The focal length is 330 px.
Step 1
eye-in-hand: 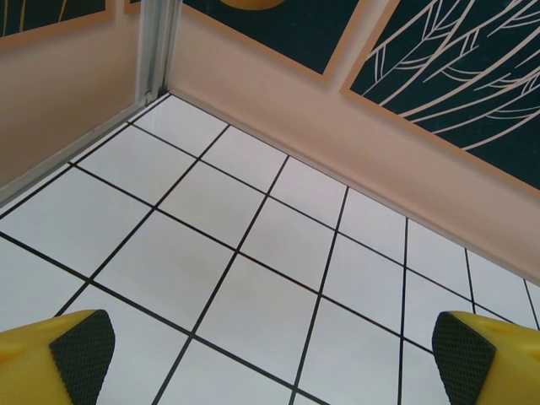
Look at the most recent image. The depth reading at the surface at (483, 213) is four hundred ninety-five millimetres.
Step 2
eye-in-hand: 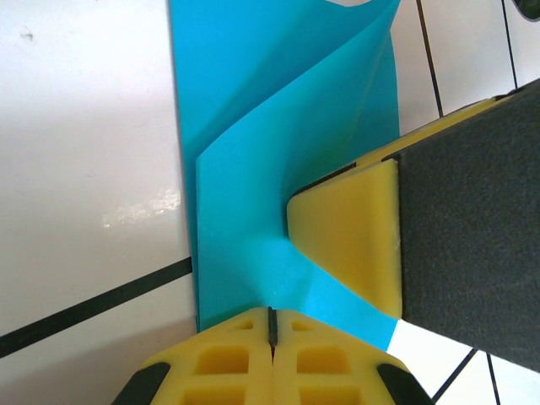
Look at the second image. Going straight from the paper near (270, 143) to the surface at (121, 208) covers forty-five millimetres.
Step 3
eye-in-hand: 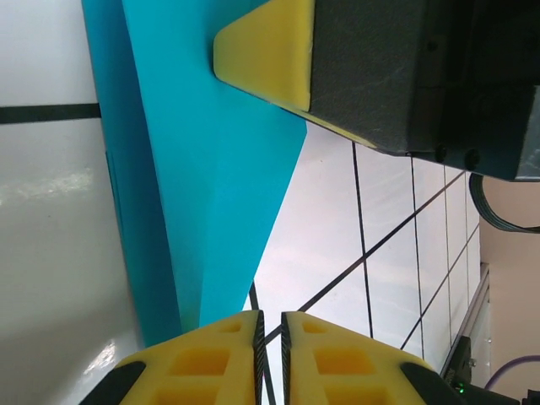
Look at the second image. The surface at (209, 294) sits eighty-six millimetres from the camera.
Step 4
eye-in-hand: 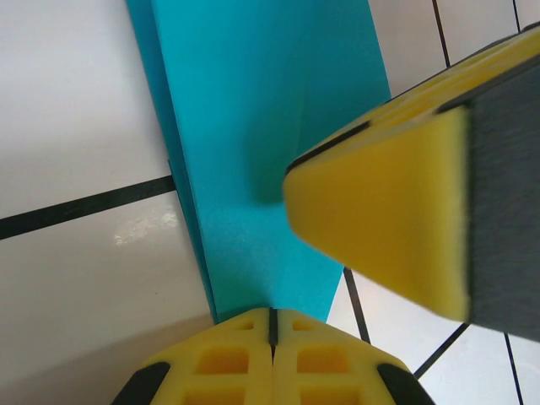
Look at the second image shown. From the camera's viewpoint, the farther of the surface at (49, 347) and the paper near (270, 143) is the paper near (270, 143).
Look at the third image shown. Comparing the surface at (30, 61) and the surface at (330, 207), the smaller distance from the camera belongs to the surface at (30, 61).
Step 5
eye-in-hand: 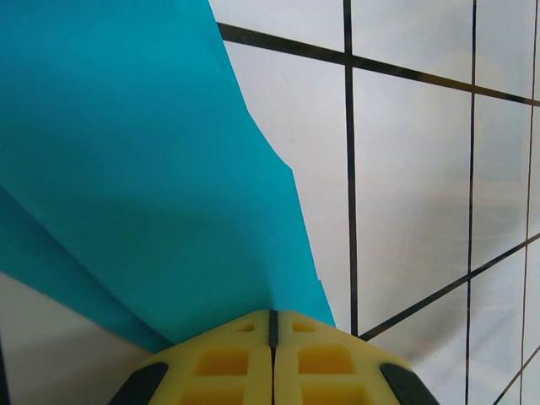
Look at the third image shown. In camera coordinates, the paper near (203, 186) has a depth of one hundred fourteen millimetres.
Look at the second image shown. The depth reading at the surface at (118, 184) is seventy-six millimetres.
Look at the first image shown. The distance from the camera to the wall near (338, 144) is five hundred six millimetres.
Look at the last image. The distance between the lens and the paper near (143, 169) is seventy millimetres.
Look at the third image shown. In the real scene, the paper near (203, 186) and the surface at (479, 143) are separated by eighty-six millimetres, point to point.
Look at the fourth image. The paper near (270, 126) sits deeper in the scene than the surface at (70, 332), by twenty-eight millimetres.
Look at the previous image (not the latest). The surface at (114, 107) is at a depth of seventy-eight millimetres.
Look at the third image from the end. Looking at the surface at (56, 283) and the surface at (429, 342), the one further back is the surface at (429, 342).
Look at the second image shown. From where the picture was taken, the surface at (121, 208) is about seventy-six millimetres away.
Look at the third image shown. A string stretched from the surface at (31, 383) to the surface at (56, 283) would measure twenty-four millimetres.
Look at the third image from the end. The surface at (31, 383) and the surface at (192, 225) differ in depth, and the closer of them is the surface at (31, 383).
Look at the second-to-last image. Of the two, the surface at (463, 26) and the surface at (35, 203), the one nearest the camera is the surface at (35, 203).
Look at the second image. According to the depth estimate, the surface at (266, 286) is ninety-six millimetres from the camera.
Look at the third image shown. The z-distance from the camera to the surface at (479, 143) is ninety-six millimetres.
